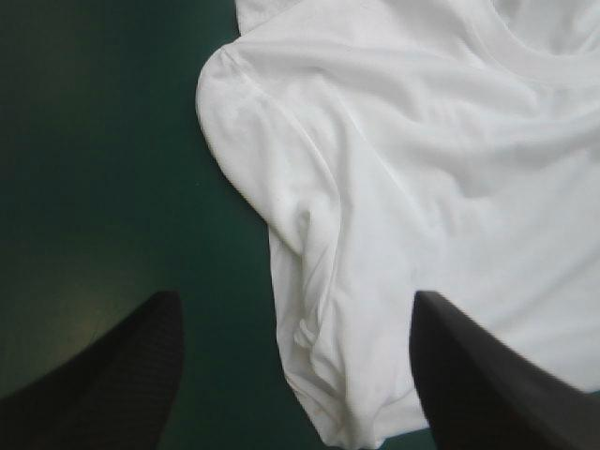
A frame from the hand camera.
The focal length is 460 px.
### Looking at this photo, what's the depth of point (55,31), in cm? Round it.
approximately 32cm

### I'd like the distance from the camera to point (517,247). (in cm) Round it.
approximately 31cm

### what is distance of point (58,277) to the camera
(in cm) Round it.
approximately 30cm

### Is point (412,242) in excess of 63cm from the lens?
no

